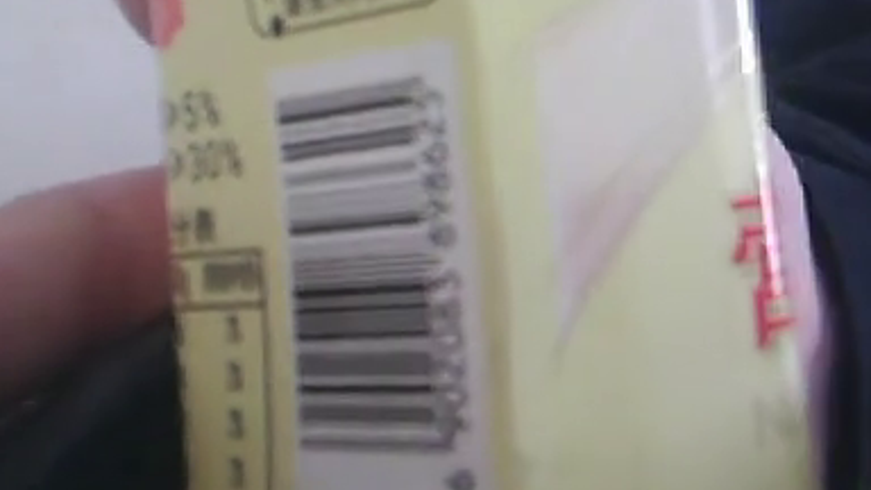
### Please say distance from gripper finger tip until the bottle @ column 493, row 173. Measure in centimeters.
4.5 centimeters.

